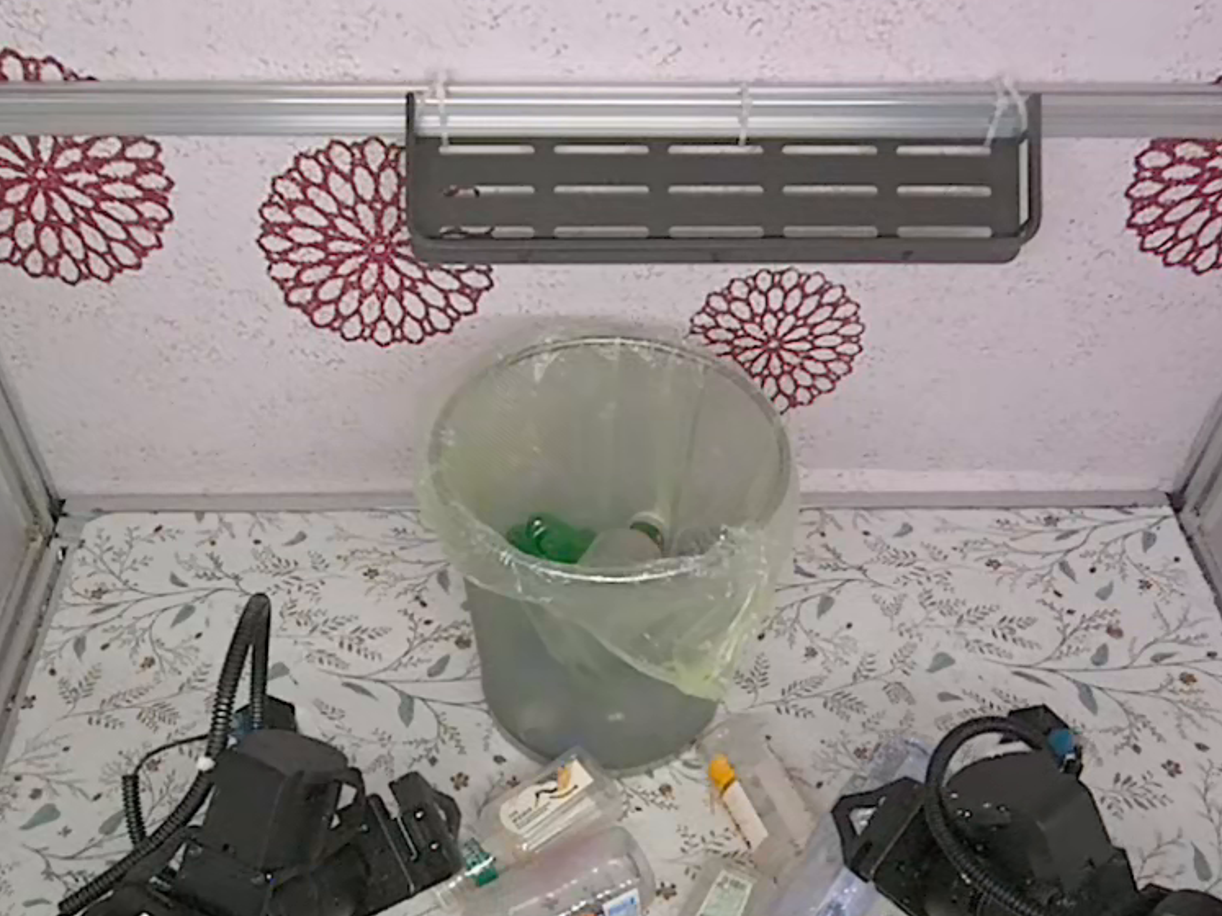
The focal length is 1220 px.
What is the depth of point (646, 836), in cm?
100.3
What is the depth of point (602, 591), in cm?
80.2
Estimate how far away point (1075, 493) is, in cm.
127.6
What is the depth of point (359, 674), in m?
1.101
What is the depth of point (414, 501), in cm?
87.4
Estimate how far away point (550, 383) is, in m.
0.962
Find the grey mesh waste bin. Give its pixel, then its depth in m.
(611, 506), 1.056 m
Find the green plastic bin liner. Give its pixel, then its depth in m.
(637, 498), 1.054 m
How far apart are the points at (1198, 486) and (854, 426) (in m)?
0.363
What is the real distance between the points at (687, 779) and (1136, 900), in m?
0.465
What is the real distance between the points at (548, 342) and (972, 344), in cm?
44.6
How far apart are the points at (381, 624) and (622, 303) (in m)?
0.370
